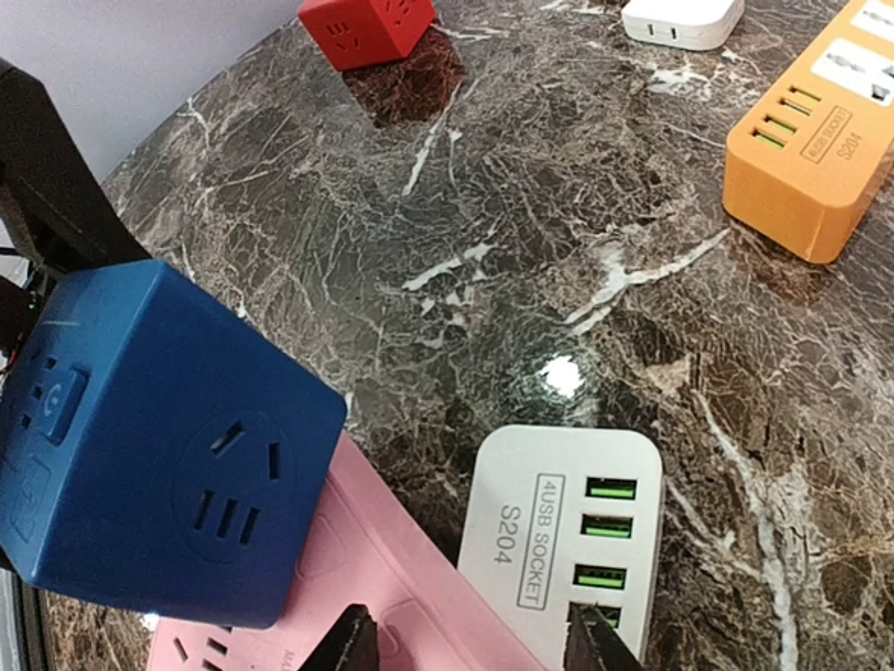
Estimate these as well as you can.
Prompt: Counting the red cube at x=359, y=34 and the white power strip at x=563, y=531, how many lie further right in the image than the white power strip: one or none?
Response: None

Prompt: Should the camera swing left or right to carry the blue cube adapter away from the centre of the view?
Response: Right

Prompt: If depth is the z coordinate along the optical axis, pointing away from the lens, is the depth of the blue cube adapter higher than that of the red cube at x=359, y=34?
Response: No

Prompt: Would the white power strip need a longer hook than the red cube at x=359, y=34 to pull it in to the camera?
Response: No

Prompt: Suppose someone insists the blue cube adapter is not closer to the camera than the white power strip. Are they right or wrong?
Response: Wrong

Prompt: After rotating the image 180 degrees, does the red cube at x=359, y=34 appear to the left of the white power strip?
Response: No

